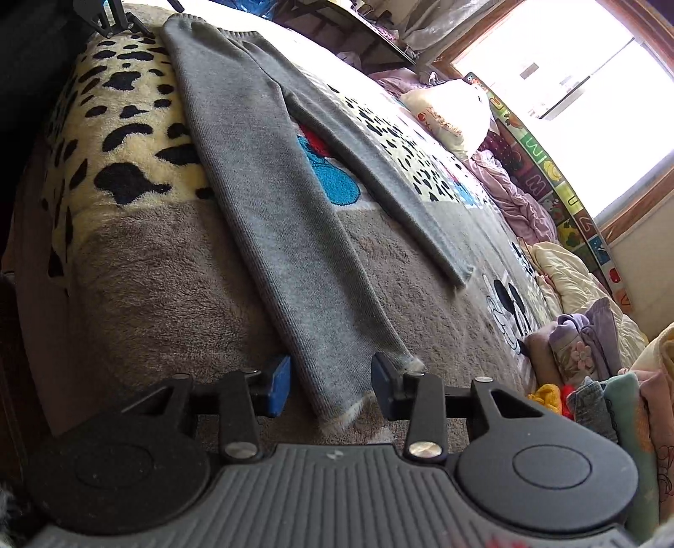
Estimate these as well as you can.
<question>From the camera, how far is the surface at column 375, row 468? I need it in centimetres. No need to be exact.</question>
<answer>roughly 5 cm</answer>
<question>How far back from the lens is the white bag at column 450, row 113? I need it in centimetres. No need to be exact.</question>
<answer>roughly 105 cm</answer>
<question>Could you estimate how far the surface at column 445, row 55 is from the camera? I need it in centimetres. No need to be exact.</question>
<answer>roughly 150 cm</answer>
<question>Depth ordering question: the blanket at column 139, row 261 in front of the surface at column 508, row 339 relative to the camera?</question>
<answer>yes</answer>
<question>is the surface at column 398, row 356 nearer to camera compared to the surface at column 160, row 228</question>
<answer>no</answer>
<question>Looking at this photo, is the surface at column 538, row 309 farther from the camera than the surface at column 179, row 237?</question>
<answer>yes</answer>
